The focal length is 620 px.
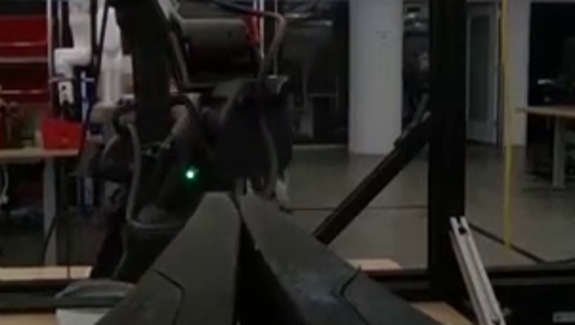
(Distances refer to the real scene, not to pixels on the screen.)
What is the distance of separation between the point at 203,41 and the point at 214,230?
1.538ft

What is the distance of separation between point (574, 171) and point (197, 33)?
202.85 inches

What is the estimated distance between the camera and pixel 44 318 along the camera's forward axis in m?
0.730

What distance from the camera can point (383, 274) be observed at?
2.957 feet

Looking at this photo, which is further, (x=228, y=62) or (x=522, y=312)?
(x=522, y=312)

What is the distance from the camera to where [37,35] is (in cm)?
355.7

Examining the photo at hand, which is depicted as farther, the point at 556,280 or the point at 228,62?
the point at 556,280

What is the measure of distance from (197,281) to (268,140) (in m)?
0.438

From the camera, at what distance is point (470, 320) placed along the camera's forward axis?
0.792 metres

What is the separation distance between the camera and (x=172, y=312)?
0.211ft

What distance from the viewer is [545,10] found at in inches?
198.51

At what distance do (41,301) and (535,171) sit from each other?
5.142 meters

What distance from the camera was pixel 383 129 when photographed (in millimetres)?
4954

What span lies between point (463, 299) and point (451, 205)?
0.118 metres

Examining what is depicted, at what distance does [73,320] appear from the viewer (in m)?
0.702

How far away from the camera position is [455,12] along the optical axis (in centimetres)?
76.4

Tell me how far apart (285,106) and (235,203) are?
1.383 ft

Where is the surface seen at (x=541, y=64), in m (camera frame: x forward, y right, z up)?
(5.037, 1.913, 0.763)

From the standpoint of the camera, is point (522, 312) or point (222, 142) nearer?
point (222, 142)

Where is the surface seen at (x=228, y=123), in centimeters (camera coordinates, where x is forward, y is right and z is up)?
(49.6, -4.9, 3.2)

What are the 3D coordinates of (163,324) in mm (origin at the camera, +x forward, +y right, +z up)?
(62, -13, -16)
